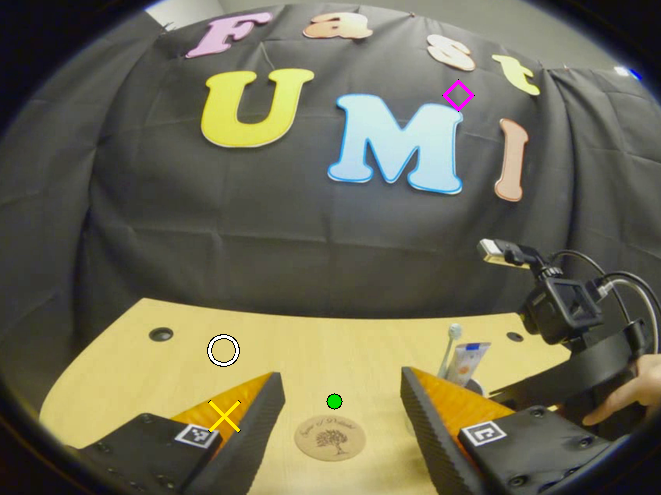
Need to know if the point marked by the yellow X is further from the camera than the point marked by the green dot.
no

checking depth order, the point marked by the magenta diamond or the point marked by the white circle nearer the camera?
the point marked by the white circle

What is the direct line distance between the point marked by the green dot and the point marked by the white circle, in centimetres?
approximately 26.2 cm

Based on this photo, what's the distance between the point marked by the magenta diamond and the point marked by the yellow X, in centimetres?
approximately 104.3 cm

